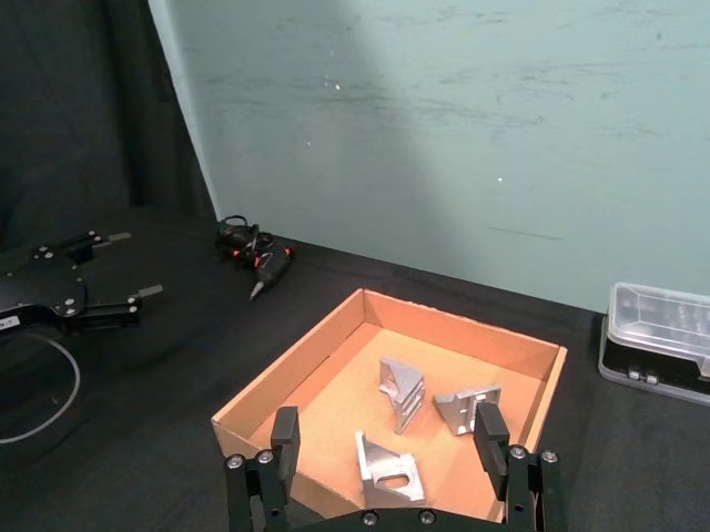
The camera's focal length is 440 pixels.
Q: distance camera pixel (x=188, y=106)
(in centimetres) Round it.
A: 105cm
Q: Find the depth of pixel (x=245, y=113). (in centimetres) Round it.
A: 97cm
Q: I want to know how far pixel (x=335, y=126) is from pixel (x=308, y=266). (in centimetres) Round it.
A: 39cm
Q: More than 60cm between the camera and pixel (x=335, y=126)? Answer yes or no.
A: yes
